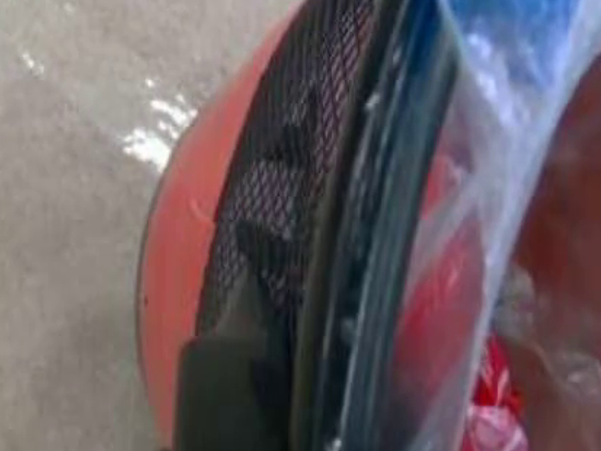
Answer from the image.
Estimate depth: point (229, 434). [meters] 0.106 meters
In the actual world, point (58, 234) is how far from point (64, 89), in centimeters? 6.8 centimeters
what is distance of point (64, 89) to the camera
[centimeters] 42.3 centimeters
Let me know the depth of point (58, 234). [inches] 16.0 inches
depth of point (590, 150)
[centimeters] 22.9 centimeters
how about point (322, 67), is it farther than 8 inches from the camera Nope
